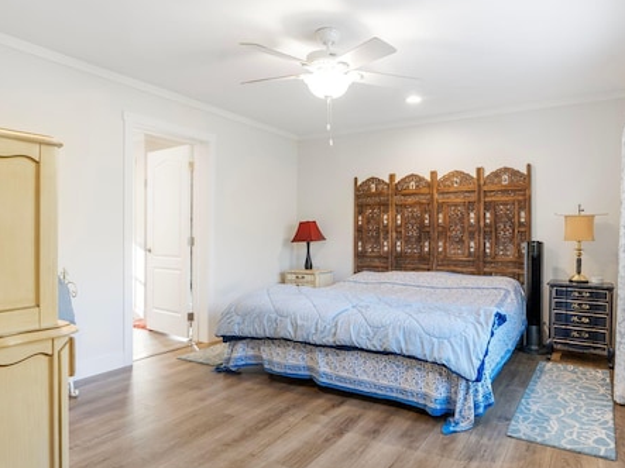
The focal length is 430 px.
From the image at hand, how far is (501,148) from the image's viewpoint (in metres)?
4.55

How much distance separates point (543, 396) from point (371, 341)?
4.38ft

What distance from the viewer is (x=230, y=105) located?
4.71 metres

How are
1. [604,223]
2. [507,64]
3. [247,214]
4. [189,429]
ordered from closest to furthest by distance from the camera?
[189,429], [507,64], [604,223], [247,214]

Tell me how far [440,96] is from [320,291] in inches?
89.8

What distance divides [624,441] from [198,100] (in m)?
4.54

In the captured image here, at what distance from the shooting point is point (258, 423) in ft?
9.09

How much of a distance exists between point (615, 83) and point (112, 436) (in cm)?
484

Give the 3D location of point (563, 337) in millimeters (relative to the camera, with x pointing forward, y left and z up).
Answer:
(3771, -2330, -961)

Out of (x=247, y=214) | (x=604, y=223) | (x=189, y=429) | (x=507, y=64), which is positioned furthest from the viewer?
(x=247, y=214)

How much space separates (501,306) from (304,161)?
3.56 m

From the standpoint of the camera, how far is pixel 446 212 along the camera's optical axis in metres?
4.86

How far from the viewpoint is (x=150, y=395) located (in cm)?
334

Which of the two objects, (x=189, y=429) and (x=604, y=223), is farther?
(x=604, y=223)

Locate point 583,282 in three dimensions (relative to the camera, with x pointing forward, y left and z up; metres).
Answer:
(3.75, -2.52, -0.45)

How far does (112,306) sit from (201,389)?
119 cm

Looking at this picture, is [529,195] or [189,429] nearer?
[189,429]

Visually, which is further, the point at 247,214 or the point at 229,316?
the point at 247,214

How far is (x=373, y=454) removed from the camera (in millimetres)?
2334

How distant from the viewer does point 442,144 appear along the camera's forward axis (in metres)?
4.95

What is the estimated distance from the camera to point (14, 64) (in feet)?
10.8

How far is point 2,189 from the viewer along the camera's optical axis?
1.27 meters

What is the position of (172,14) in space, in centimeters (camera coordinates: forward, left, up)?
(276, 86, 138)
